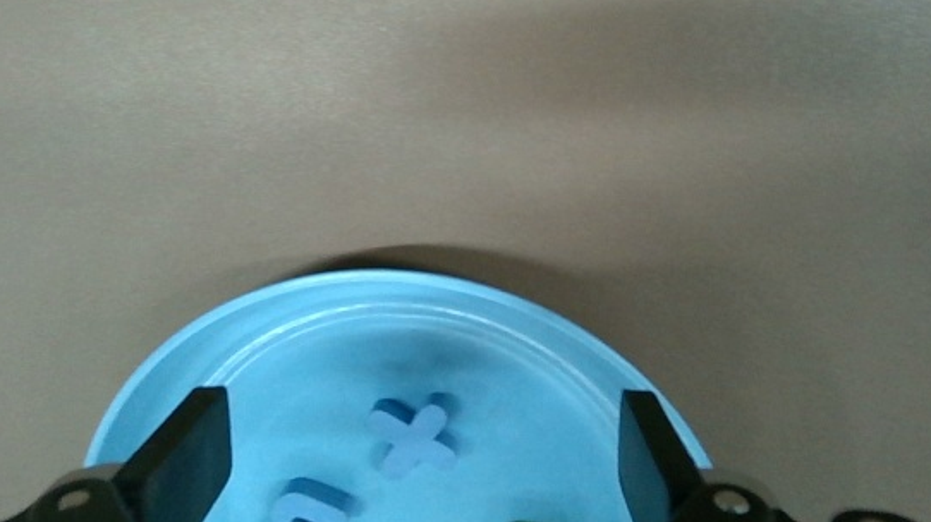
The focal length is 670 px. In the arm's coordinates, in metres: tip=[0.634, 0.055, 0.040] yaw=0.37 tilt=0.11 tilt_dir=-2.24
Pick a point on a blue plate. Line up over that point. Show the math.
Blue plate: pixel (310, 352)
Going straight down, the gripper lands at: (443, 363)
Error right in the picture ≈ -0.041 m
Error up in the picture ≈ 0.003 m
Picture right, in the arm's axes = (cos(yaw), sin(yaw)) = (cos(0.37), sin(0.37)) = (0.932, 0.362)
Picture up, in the arm's axes = (-sin(yaw), cos(yaw)) = (-0.362, 0.932)
Move = error right · picture right + error up · picture up = -0.041 · (0.932, 0.362) + 0.003 · (-0.362, 0.932) = (-0.039, -0.012) m
Goal = tip + move = (0.634, 0.055) + (-0.039, -0.012) = (0.595, 0.043) m
Length of the move = √((-0.039)² + (-0.012)²) = 0.041 m
Already lined up (within 0.02 m)? 0.041 ≥ 0.02, so no
